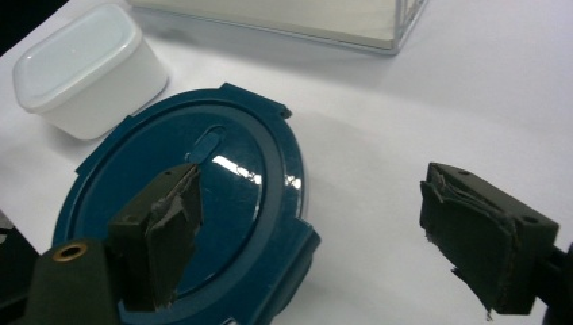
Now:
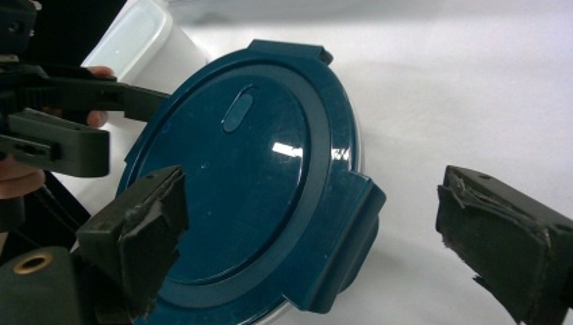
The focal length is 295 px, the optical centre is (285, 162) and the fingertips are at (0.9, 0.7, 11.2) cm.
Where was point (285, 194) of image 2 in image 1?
[241, 229]
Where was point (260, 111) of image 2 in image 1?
[225, 151]
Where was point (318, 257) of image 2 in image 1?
[263, 286]
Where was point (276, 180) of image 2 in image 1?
[234, 215]
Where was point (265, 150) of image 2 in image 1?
[227, 187]
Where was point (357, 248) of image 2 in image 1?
[293, 281]
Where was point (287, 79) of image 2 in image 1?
[251, 126]
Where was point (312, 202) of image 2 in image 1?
[264, 238]
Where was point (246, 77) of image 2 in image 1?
[215, 116]
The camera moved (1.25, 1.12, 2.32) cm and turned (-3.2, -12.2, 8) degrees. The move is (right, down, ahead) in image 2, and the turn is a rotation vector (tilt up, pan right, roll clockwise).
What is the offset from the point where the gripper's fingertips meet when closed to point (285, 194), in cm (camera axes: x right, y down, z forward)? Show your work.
Same point in image 1: (241, 229)
Lens distortion: small
Corrected for the turn = (241, 229) rotated by (3.2, 12.2, -8) degrees = (313, 213)
Disparity in x = 313 − 285 = 28 px
Pixels from centre = 313 − 285 = 28 px
Depth = (focal length × move right − pixels from centre × move ahead) ÷ disparity = (295 × 1.25 − 28 × 2.32) ÷ 28 = (368.75 − 64.96) ÷ 28 = 303.79 ÷ 28 = 10.8 cm
Right of the camera = (x − centre x) × depth ÷ focal length = (285 − 285) × 10.8 ÷ 295 = 0.0 cm
Down from the camera = (y − centre y) × depth ÷ focal length = (194 − 162) × 10.8 ÷ 295 = 1.2 cm
From the fingertips = (right, down, depth) − fingertips = (0.0, 1.2, 10.8) − (0.9, 0.7, 11.2) = (-0.9, 0.5, -0.4) cm
Would the fingertips close on that exact spot? yes
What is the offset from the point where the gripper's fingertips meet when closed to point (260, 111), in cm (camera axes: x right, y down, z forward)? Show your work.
Same point in image 1: (225, 151)
Lens distortion: small
Corrected for the turn = (225, 151) rotated by (3.2, 12.2, -8) degrees = (286, 139)
Disparity in y = 139 − 111 = 28 px
Pixels from centre = 139 − 162 = -23 px
Depth = (focal length × move down − pixels from centre × move ahead) ÷ disparity = (295 × 1.12 − (-23) × 2.32) ÷ 28 = (330.4 − (-53.36)) ÷ 28 = 383.76 ÷ 28 = 13.7 cm
Right of the camera = (x − centre x) × depth ÷ focal length = (260 − 285) × 13.7 ÷ 295 = -1.2 cm
Down from the camera = (y − centre y) × depth ÷ focal length = (111 − 162) × 13.7 ÷ 295 = -2.4 cm
From the fingertips = (right, down, depth) − fingertips = (-1.2, -2.4, 13.7) − (0.9, 0.7, 11.2) = (-2.1, -3.1, 2.5) cm
Would the fingertips close on that exact spot? no
